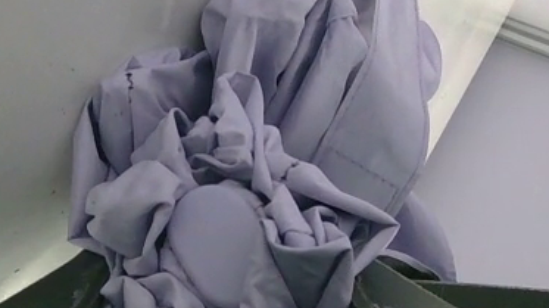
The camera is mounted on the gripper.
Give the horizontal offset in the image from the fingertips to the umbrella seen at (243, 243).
The left/right gap between the gripper fingers and the umbrella measures 0.4 centimetres to the right.
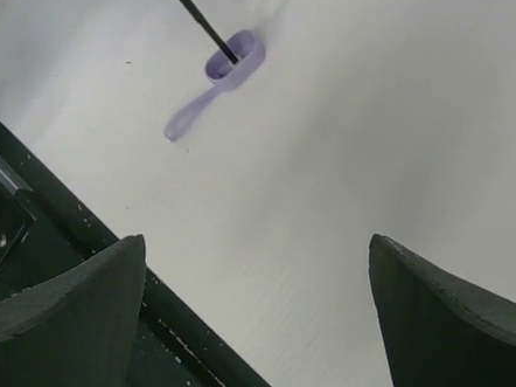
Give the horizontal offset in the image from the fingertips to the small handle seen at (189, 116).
The left/right gap between the gripper fingers and the small handle seen at (189, 116) measures 6.2 centimetres to the left.
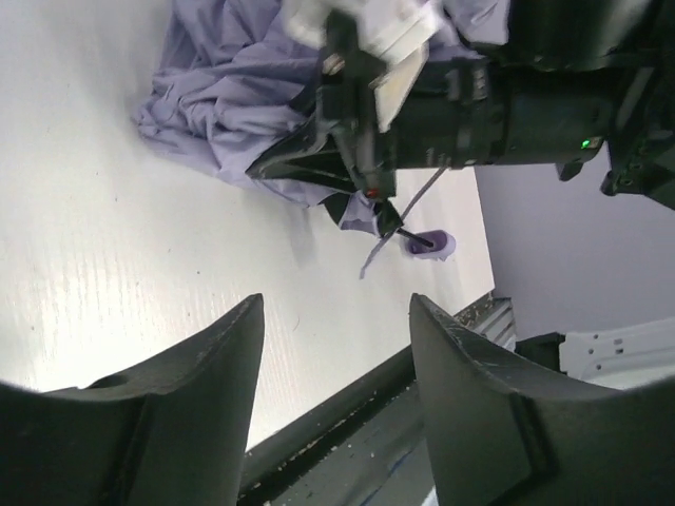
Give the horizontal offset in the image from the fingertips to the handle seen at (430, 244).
The left/right gap between the gripper fingers and the handle seen at (430, 244) measures 10.5 centimetres to the right.
